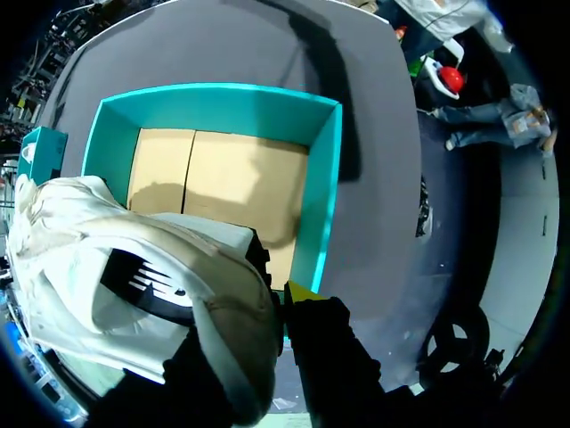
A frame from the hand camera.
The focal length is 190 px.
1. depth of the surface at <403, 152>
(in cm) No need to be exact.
35 cm
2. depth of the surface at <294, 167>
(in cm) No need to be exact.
33 cm
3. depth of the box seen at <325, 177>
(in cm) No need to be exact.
22 cm
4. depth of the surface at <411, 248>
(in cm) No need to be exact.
36 cm
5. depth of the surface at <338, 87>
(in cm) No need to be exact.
33 cm
